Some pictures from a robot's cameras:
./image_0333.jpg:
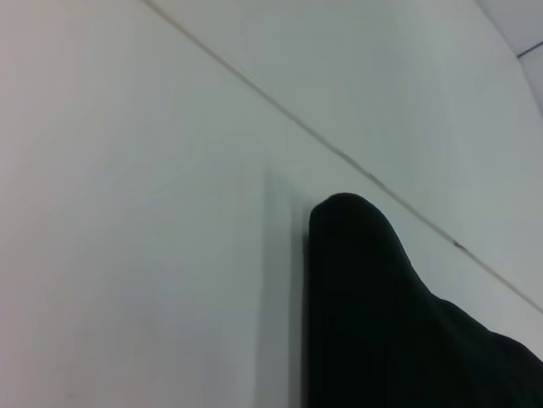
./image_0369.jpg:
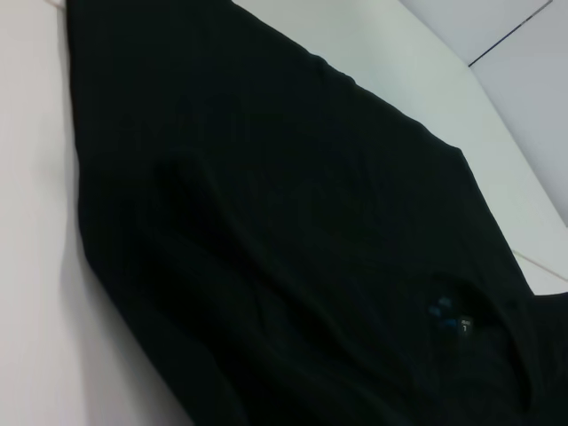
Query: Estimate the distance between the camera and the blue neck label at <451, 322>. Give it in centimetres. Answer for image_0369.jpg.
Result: 38.8 centimeters.
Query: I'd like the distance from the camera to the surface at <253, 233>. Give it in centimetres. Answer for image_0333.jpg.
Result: 25.4 centimeters.
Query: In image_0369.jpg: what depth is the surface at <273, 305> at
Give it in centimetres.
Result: 25.6 centimeters.
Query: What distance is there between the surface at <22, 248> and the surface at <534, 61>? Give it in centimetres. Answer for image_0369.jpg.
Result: 105.8 centimeters.
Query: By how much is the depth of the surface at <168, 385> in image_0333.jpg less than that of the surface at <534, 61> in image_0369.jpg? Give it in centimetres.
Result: 84.1 centimeters.
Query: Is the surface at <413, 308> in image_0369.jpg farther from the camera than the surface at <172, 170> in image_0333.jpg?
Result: Yes.
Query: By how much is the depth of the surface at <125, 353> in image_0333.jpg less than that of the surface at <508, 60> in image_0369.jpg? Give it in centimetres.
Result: 88.4 centimeters.
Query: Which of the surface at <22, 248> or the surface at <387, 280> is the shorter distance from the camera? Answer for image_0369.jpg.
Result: The surface at <22, 248>.
